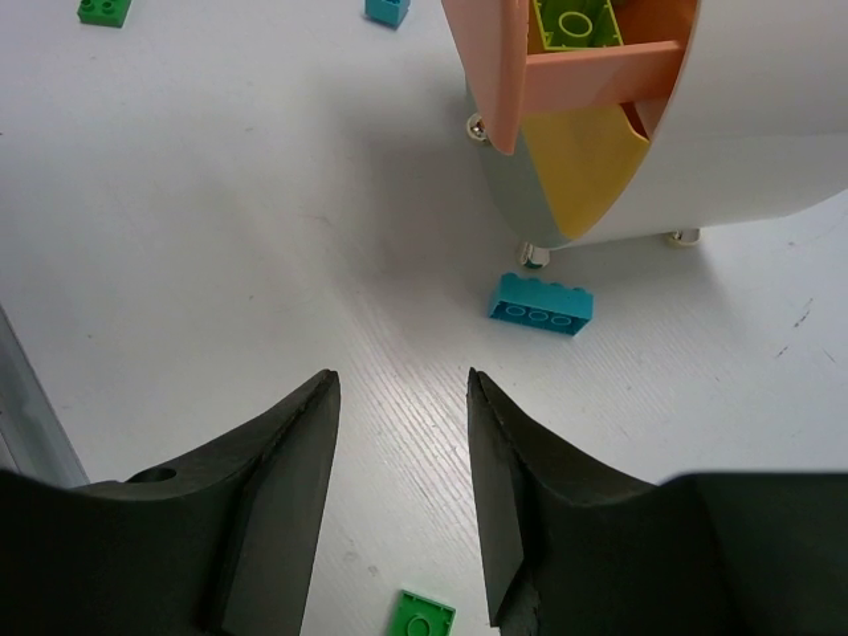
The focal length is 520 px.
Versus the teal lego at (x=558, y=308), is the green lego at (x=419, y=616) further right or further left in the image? Left
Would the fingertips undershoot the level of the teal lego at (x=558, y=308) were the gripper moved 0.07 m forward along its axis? Yes
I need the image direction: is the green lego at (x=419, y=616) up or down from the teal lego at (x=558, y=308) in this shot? Down
